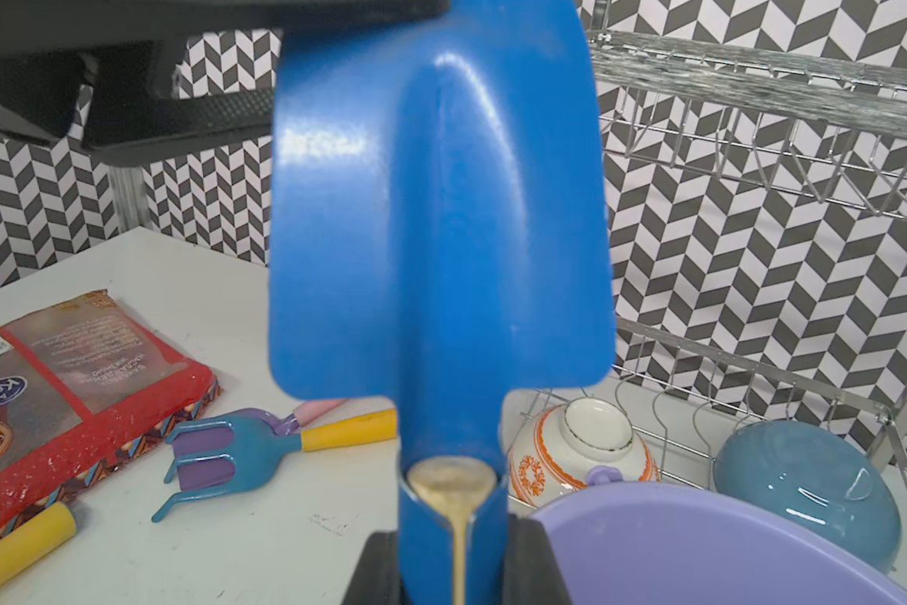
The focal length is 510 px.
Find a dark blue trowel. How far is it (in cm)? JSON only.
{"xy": [441, 208], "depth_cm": 8.2}
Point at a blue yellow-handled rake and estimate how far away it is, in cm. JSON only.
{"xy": [225, 458], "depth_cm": 42.0}
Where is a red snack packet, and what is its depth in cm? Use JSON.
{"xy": [32, 401], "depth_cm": 42.5}
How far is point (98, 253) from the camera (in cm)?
71.7
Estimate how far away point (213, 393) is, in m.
0.49
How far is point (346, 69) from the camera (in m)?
0.08
